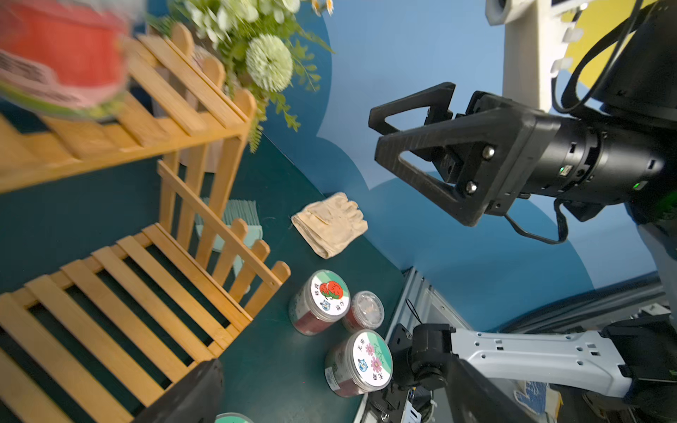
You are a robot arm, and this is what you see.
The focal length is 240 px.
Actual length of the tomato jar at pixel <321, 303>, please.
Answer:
I'd put the tomato jar at pixel <321, 303> at 11.1 cm.
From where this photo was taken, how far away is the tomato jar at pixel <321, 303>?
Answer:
Roughly 37.5 cm.
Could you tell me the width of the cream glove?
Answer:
I'd put it at 12.9 cm.
